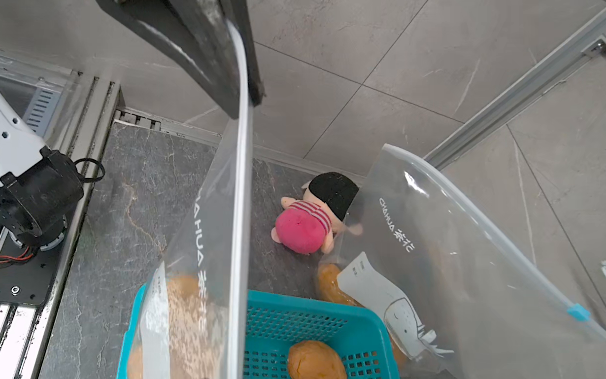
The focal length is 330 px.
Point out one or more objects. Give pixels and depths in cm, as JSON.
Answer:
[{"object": "plush doll", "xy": [309, 223], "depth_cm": 57.8}]

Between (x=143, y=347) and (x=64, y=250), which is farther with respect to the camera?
(x=64, y=250)

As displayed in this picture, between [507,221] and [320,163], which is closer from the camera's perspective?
[507,221]

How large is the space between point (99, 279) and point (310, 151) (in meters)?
0.53

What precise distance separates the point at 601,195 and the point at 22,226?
79.9 cm

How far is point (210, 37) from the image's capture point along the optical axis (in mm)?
112

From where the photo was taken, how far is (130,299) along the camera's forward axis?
42.0 cm

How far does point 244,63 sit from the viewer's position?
0.12m

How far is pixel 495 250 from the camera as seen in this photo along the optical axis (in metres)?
0.37

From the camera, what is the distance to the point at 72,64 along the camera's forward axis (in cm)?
55.8

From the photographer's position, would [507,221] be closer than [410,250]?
No

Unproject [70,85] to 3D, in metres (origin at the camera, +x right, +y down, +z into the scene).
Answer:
(-0.425, -0.179, 0.542)

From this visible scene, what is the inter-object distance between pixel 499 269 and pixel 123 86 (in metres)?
0.65

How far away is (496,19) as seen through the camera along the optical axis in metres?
0.62

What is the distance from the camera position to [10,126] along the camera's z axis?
28.9cm

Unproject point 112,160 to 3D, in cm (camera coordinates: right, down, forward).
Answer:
(-32.4, -4.6, 51.1)

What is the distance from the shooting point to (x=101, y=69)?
1.883 ft

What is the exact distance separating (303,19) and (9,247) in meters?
0.54
